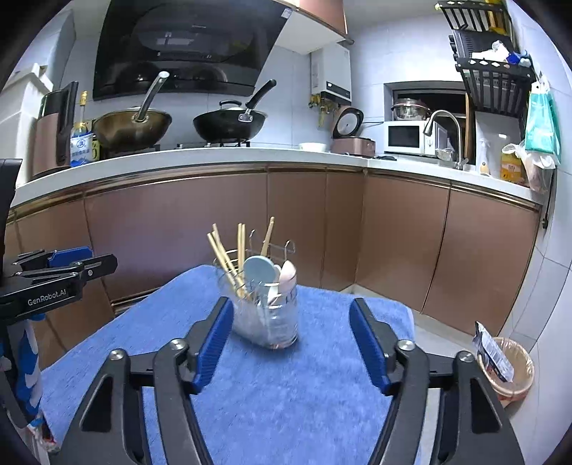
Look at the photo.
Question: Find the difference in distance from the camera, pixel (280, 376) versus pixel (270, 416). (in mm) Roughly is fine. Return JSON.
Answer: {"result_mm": 66}

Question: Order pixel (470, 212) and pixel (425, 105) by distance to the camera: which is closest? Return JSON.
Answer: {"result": "pixel (470, 212)"}

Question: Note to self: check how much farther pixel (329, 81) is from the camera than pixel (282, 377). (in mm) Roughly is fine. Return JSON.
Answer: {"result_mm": 959}

